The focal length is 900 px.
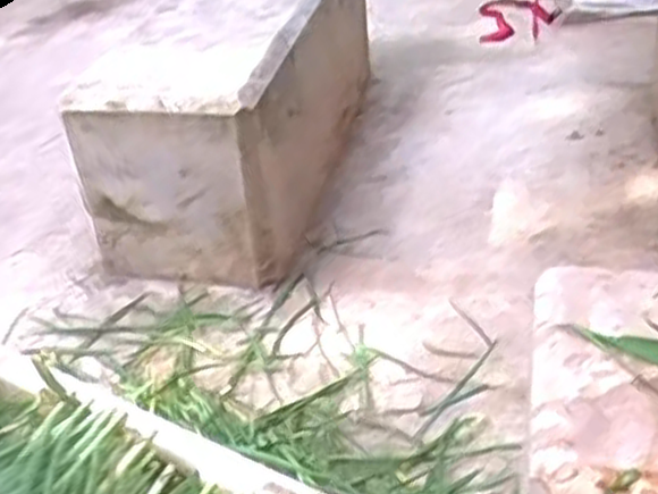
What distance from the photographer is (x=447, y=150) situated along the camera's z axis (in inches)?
61.92

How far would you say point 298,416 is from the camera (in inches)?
41.92

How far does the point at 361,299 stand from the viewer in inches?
48.88

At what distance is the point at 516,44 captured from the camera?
6.142 feet

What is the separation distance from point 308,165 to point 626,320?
2.441ft

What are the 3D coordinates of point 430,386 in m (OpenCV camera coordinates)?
(0.126, 0.172, 1.103)

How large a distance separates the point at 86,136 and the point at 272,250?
283mm

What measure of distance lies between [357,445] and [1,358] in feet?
1.66

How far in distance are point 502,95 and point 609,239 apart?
507 millimetres

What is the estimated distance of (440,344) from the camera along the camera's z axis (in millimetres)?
1164

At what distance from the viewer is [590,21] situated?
196.3 cm

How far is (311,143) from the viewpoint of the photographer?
1381mm

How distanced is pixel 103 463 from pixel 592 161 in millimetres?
1131

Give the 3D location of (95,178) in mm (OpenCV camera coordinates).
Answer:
(-305, -89, 1199)

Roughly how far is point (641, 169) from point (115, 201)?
0.82 m

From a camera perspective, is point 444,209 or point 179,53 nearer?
point 179,53

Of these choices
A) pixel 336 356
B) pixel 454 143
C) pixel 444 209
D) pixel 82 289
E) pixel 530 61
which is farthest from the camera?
pixel 530 61

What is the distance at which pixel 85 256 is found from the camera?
1355mm

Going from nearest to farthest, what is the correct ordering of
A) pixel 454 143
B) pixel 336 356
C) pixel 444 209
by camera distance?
pixel 336 356 < pixel 444 209 < pixel 454 143

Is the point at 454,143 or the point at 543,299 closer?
the point at 543,299

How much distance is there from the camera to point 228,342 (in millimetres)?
1199

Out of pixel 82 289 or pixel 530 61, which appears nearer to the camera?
pixel 82 289

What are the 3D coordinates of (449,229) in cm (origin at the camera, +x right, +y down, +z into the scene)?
(18.9, -2.7, 139.2)
